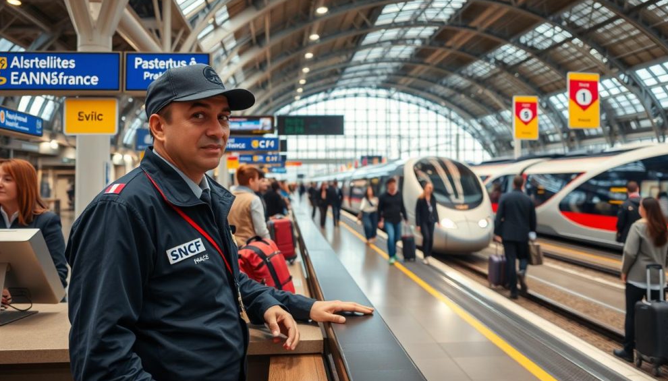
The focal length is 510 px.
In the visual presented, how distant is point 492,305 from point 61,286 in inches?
210

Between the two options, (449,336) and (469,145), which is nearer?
(449,336)

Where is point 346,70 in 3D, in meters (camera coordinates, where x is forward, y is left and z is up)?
(46.23, -1.14, 10.90)

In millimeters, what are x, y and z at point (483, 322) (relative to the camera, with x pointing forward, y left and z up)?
(5613, -1653, -1462)

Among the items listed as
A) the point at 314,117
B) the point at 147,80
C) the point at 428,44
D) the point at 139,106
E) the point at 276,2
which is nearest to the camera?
the point at 147,80

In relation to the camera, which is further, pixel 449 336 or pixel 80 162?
pixel 80 162

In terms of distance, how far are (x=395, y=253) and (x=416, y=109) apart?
4970cm

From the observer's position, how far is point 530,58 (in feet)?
114

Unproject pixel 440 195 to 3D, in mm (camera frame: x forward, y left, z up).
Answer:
(11082, -2318, -104)

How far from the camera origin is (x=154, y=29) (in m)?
14.0

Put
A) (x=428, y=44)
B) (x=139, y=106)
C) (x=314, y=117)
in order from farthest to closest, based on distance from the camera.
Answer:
(x=428, y=44), (x=139, y=106), (x=314, y=117)

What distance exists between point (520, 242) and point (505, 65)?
111ft

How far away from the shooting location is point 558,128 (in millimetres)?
38995

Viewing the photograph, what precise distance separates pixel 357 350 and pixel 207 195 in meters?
1.03

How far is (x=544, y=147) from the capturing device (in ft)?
151

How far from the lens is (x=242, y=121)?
1562cm

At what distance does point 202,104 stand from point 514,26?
3353 centimetres

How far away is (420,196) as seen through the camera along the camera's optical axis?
9.30 metres

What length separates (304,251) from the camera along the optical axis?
327 inches

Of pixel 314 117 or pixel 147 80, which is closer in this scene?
pixel 147 80

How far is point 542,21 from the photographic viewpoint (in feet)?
91.0

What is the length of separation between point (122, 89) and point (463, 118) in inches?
2043

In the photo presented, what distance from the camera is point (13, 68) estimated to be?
5808 mm
